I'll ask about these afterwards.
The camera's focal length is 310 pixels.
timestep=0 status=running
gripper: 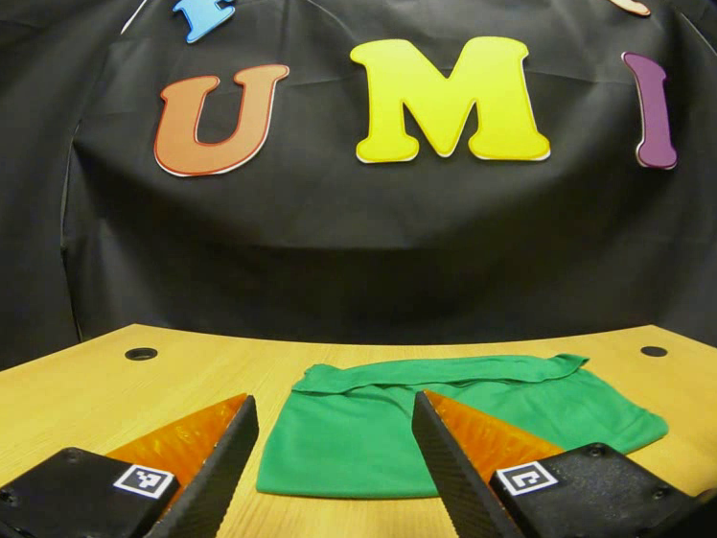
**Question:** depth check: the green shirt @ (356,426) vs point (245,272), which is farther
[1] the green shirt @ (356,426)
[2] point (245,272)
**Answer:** [2] point (245,272)

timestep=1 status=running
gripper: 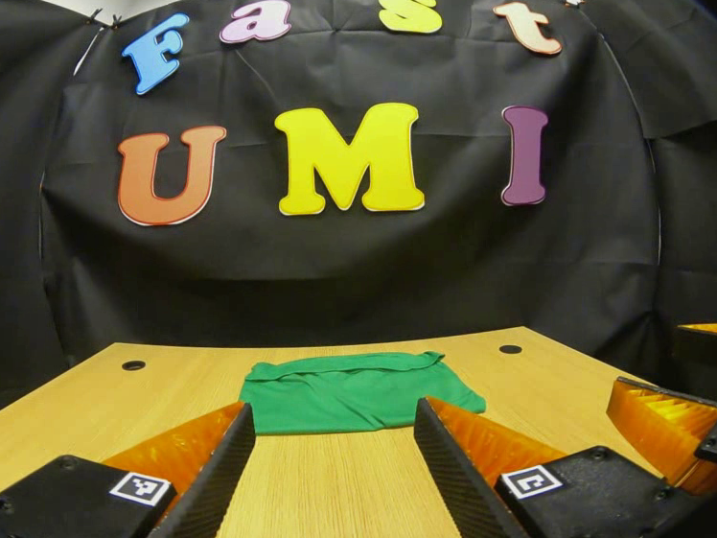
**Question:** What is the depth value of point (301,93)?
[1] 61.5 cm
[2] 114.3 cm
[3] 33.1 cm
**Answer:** [1] 61.5 cm

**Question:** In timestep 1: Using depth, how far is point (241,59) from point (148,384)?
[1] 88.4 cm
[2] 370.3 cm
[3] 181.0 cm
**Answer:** [1] 88.4 cm

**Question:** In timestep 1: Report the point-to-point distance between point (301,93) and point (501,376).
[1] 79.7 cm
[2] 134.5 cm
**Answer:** [1] 79.7 cm

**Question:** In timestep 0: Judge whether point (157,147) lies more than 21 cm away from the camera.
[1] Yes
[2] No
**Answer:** [1] Yes

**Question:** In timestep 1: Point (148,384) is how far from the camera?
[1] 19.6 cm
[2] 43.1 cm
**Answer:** [2] 43.1 cm

